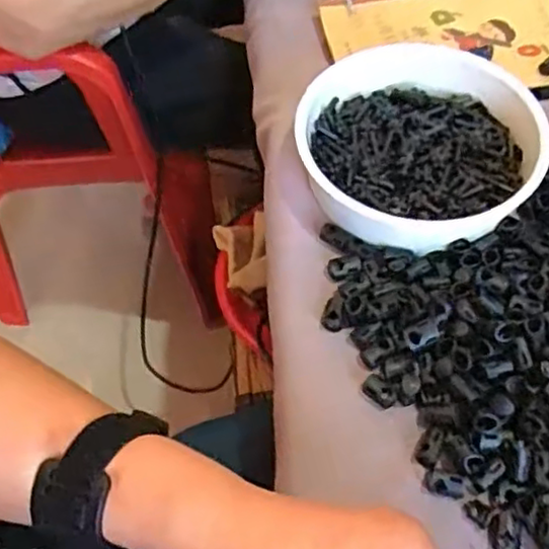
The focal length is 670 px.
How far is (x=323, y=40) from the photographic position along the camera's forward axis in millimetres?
587

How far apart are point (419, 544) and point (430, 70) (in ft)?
1.124

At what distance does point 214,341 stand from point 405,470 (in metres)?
0.708

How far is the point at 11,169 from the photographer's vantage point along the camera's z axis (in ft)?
2.566

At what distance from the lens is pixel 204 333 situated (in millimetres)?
1046

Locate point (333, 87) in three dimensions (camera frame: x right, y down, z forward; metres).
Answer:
(0.043, -0.132, 0.473)

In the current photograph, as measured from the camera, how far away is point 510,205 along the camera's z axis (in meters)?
0.407

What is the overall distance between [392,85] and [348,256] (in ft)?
0.498

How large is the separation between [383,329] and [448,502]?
0.341 feet

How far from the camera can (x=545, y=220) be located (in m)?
0.428

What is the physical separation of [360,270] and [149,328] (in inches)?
26.76

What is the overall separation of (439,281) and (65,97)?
484 mm

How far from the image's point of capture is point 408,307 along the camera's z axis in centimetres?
38.8

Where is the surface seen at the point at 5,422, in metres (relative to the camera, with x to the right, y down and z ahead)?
(-0.118, 0.066, 0.310)

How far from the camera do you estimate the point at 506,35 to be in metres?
0.559

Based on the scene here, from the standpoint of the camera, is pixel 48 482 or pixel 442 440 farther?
pixel 442 440

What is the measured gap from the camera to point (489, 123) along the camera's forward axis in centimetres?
47.2

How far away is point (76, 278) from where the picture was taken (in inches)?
56.93

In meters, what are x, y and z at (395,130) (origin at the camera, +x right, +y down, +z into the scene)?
(0.086, -0.101, 0.464)
